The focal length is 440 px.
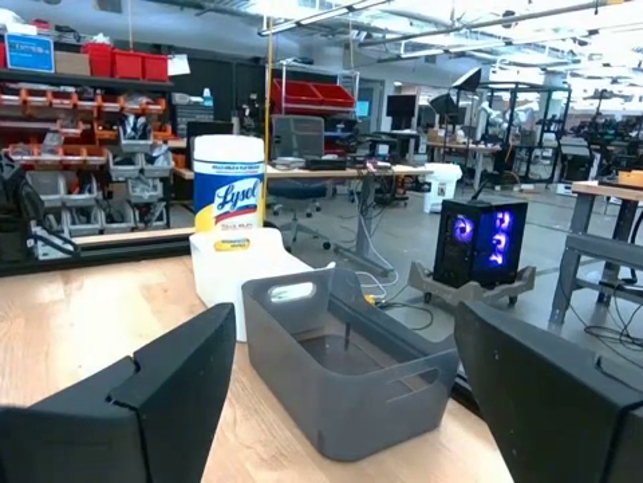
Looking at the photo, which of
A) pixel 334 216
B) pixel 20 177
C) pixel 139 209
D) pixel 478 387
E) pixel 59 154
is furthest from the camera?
pixel 334 216

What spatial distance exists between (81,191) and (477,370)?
7.815 feet

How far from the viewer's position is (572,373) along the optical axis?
0.222 ft

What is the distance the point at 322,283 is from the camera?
1.587 feet

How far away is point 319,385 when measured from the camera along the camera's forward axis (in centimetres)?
29.4

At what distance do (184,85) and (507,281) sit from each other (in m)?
4.027

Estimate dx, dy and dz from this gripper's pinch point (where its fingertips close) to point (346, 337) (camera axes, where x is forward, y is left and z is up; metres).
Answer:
(0.381, -0.022, -0.090)

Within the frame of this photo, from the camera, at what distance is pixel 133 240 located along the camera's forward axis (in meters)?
0.764

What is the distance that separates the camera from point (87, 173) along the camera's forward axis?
6.941 ft

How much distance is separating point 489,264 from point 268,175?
1.418 meters

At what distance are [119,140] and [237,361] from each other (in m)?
1.999

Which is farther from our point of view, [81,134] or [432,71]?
[432,71]

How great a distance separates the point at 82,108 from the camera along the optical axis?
200.3 centimetres

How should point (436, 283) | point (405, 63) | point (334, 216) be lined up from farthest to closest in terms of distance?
point (405, 63)
point (334, 216)
point (436, 283)

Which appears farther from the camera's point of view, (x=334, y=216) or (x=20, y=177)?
(x=334, y=216)

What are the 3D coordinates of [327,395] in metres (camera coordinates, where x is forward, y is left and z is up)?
(0.294, -0.004, -0.105)

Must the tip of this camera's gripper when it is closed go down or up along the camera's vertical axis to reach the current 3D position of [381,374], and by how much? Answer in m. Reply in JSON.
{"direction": "down", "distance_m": 0.074}

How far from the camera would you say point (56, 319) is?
1.617ft

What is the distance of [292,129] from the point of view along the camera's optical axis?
3890 mm

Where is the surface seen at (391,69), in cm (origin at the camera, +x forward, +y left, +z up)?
(545.4, -87.8, 216.8)

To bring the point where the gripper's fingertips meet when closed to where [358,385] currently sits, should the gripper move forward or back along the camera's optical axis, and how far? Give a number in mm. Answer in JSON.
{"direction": "forward", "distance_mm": 183}

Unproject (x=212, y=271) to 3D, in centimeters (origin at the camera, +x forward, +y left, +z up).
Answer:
(56.0, 14.4, -4.0)

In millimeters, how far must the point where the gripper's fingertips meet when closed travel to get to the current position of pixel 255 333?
300

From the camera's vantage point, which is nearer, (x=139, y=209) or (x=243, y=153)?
(x=243, y=153)

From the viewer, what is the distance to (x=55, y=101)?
1.936 meters

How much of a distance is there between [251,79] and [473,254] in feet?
12.441

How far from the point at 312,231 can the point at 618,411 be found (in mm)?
3858
